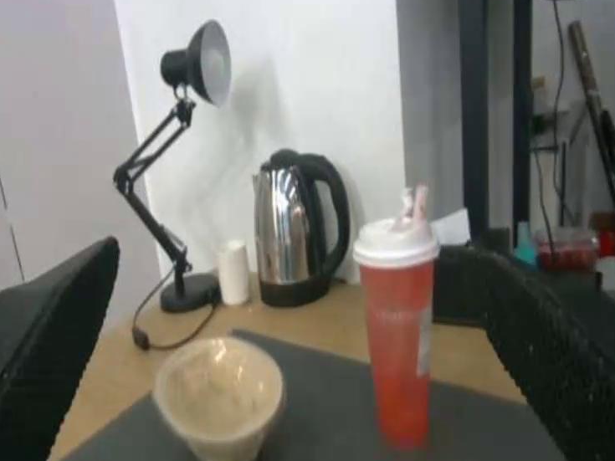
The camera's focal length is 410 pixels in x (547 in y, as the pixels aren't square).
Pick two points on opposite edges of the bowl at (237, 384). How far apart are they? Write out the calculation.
Actual size ≈ 14.9 cm
Edges: (180, 438), (269, 355)
Size in pixels = √((269 − 180)² + (438 − 355)²) = 122 px
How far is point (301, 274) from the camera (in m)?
0.831
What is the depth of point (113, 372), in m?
0.744
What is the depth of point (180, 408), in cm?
52.9
